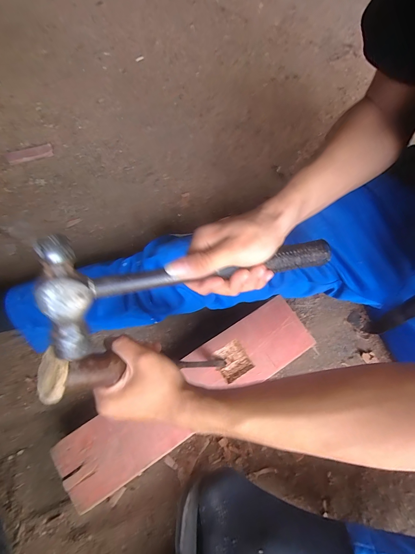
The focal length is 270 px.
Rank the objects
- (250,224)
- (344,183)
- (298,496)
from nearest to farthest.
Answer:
(250,224)
(344,183)
(298,496)

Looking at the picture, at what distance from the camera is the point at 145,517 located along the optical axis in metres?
0.396

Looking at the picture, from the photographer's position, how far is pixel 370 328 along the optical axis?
1.543 ft

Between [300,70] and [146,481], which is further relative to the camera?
[300,70]

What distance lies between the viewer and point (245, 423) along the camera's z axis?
0.244m

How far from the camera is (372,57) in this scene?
0.968 ft

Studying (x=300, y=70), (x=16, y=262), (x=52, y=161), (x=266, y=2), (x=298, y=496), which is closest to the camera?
(x=298, y=496)

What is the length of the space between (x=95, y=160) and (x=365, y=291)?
2.177 ft

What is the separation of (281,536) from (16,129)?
976 mm

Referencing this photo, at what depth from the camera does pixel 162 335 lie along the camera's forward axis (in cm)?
50.3

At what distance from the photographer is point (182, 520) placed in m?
0.350

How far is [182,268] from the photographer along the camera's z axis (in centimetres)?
24.2

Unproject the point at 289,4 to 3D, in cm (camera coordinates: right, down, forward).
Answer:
(27.7, -91.7, 91.9)

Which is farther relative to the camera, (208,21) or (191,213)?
(208,21)

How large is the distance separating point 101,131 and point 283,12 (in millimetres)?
753

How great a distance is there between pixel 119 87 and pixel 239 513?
1.005 meters

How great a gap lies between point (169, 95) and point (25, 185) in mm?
465

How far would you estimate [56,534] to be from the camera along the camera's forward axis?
0.390m

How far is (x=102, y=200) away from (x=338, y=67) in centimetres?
73.9

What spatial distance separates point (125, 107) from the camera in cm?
77.5

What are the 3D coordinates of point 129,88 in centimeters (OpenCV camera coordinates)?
(-23.1, -55.7, 80.4)

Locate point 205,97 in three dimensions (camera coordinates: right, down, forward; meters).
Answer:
(-0.006, -0.518, 0.785)

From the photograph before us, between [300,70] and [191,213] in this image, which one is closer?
[191,213]
